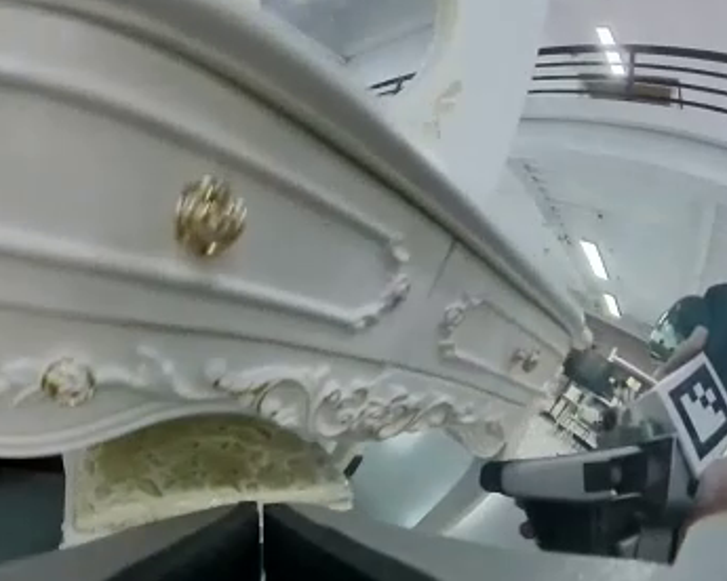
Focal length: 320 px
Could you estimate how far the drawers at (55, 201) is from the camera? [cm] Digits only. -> 9.4
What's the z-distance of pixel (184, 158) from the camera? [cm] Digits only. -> 12.8
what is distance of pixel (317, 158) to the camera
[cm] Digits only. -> 17.7
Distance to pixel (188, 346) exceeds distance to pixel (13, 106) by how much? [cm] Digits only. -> 8.8
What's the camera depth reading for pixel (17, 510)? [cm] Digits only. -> 30.4
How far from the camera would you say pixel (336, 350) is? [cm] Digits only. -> 24.0
